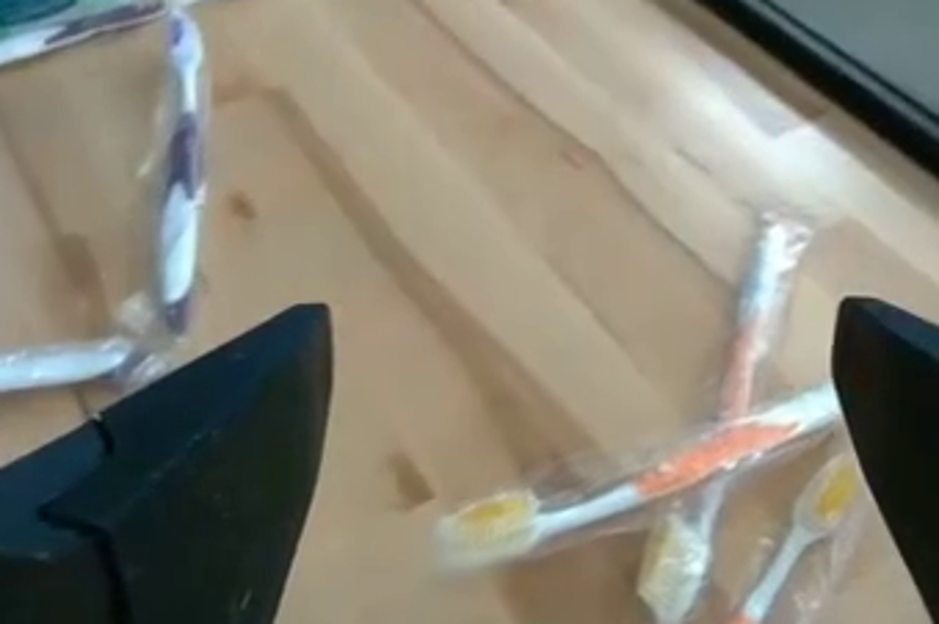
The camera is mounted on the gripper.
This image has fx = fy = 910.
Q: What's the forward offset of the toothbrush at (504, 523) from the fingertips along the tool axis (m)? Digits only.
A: 0.112
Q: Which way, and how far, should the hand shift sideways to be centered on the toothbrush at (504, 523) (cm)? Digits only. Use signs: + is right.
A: -1.5
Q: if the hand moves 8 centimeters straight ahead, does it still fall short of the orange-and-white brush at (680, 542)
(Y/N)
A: Y
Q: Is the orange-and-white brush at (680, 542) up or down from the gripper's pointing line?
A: down
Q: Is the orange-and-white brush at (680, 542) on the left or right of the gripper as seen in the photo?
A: right
